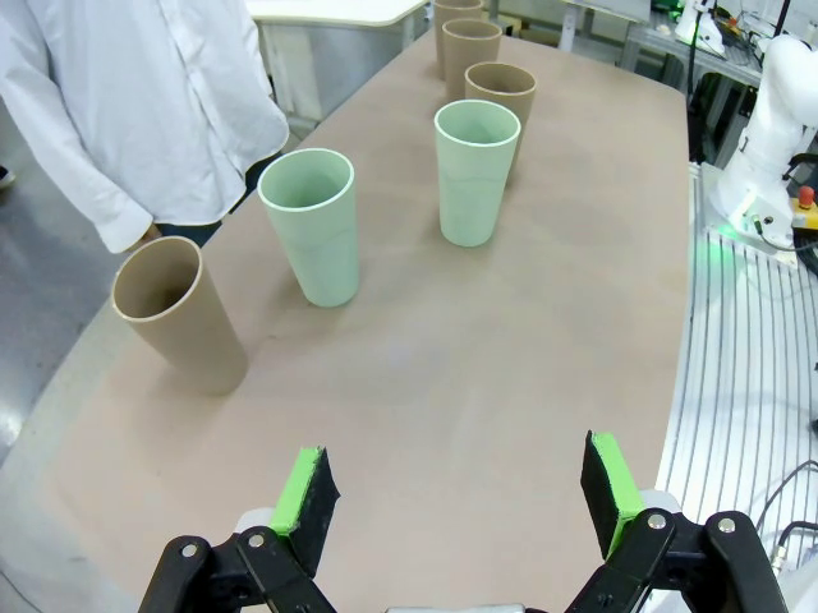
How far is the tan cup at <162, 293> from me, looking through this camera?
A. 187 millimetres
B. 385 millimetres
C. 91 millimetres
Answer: B. 385 millimetres
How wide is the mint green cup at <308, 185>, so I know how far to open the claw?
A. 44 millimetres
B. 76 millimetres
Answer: B. 76 millimetres
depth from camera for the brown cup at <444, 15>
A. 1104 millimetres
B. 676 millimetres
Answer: B. 676 millimetres
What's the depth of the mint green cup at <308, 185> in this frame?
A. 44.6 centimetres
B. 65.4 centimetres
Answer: A. 44.6 centimetres
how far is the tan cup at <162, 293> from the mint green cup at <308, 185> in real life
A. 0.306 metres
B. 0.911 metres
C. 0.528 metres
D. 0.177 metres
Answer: D. 0.177 metres
